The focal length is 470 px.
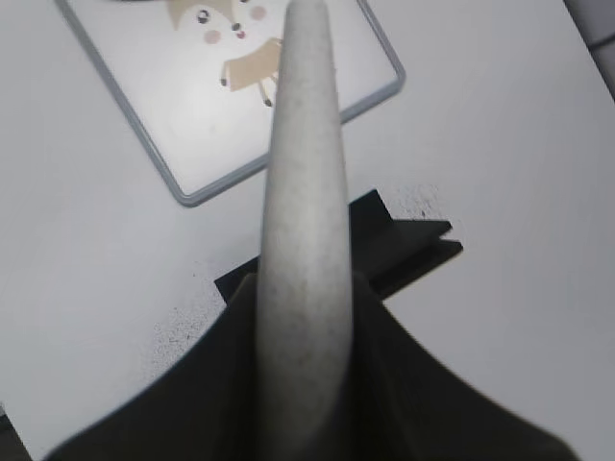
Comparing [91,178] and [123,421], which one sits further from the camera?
[91,178]

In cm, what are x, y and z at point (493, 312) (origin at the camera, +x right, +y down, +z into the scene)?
(16.5, 8.9, 42.5)

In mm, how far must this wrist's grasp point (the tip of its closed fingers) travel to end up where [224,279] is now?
281

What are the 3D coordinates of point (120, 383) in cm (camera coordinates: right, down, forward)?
(-15.2, 13.8, 38.4)

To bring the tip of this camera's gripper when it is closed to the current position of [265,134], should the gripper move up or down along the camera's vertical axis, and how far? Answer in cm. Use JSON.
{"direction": "up", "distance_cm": 9.1}

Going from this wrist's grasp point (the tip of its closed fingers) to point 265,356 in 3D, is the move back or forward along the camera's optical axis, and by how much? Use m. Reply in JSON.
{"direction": "back", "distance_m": 0.035}

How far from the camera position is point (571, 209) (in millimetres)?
435

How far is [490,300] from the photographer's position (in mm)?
425

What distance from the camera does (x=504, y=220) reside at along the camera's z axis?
1.402ft

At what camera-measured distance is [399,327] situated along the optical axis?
3.60 inches

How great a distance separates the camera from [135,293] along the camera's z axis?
386 millimetres

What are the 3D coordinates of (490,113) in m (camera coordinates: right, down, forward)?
(0.163, -0.089, 0.427)

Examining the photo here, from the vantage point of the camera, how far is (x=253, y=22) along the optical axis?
39.6 cm

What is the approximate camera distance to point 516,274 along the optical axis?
0.428 m

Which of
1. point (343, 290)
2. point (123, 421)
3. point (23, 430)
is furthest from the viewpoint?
point (23, 430)

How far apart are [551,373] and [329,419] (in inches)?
16.76

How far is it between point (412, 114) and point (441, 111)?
2.7 cm

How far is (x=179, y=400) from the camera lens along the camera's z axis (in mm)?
68

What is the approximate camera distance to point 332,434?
0.079m

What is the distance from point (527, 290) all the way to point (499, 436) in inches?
16.19

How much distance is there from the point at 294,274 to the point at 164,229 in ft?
1.061

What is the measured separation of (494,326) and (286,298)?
15.26 inches

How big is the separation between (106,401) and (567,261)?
0.416m

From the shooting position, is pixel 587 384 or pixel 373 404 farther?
pixel 587 384

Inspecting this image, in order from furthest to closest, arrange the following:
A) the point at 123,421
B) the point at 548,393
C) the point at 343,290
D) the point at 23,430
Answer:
1. the point at 548,393
2. the point at 23,430
3. the point at 343,290
4. the point at 123,421

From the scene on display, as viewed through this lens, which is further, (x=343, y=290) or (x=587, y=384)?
(x=587, y=384)

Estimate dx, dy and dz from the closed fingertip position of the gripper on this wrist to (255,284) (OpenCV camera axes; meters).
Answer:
(-0.011, -0.009, -0.013)
